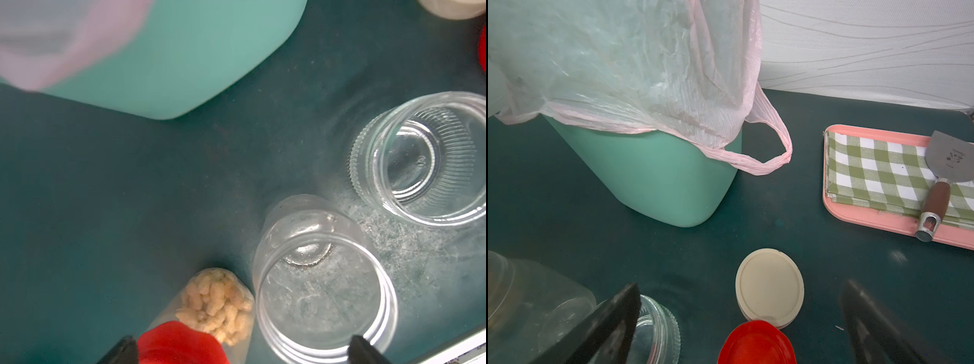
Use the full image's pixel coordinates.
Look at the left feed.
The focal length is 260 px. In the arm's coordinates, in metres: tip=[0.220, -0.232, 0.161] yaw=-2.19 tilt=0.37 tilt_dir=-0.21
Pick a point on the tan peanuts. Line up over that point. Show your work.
Tan peanuts: pixel (216, 303)
Spot straight below the gripper: (266, 245)
Offset right in the image ≈ -0.035 m
Offset up in the image ≈ -0.031 m
Image right, in the arm's axes = (cos(yaw), sin(yaw)) = (cos(-2.19), sin(-2.19)) = (-0.580, -0.814)
Image up, in the arm's axes = (-sin(yaw), cos(yaw)) = (0.814, -0.580)
Move = offset right × image right + offset up × image up = -0.035 × (-0.580, -0.814) + (-0.031) × (0.814, -0.580) = (-0.005, 0.046) m
Target = tip + move = (0.220, -0.232) + (-0.005, 0.046) = (0.215, -0.186) m
Distance to move = √((-0.005)² + 0.046²) = 0.046 m
Lined up before the move (within 0.02 m)? 0.046 ≥ 0.02, so no
